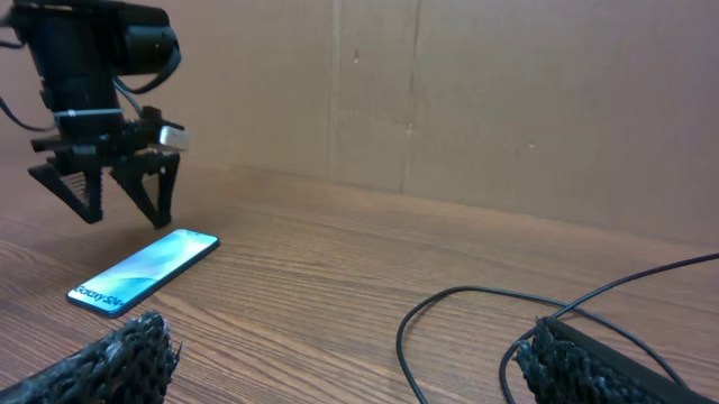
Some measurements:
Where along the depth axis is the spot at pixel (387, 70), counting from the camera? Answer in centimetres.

approximately 58.7 centimetres

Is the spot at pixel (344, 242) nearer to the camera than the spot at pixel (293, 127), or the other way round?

the spot at pixel (344, 242)

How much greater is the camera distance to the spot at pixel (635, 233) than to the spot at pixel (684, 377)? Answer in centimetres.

approximately 22.5 centimetres

